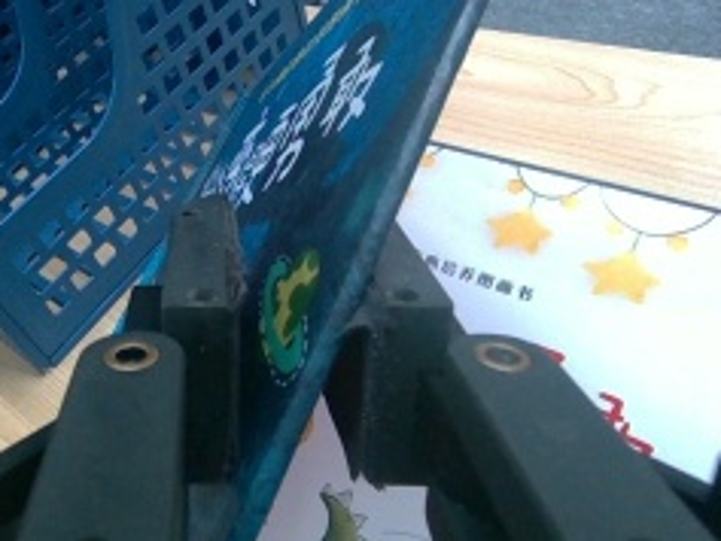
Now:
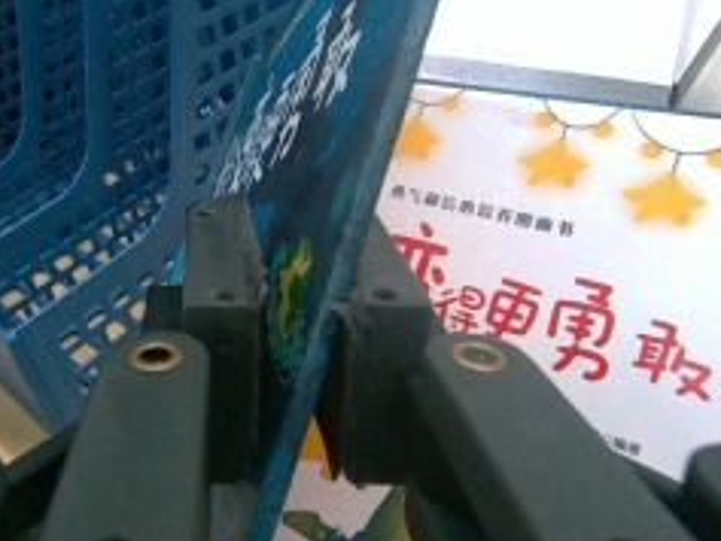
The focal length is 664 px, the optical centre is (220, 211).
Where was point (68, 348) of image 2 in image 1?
[33, 266]
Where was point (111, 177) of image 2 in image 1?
[57, 73]
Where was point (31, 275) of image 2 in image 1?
out of view
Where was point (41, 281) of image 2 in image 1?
out of view
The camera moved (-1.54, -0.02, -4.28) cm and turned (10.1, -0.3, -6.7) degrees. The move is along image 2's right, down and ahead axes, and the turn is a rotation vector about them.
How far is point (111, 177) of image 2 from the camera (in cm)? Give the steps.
Match in image 1: (57, 73)
Lens distortion: small
With the camera's turn undone = (57, 73) rotated by (-10.1, 0.3, 6.7) degrees = (74, 175)
Parallax in x = 74 - 111 = -37 px
Pixels from centre = 74 - 220 = -146 px
Depth = (focal length * move right - pixels from centre * move ahead) / parallax = (664 * (-1.54) - (-146) * (-4.28)) / (-37) = (-1022.56 - 624.88) / (-37) = -1647.44 / (-37) = 44.5 cm
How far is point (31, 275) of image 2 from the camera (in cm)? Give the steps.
Match in image 1: out of view, so can't triangulate
Estimated depth ≈ 41.8 cm
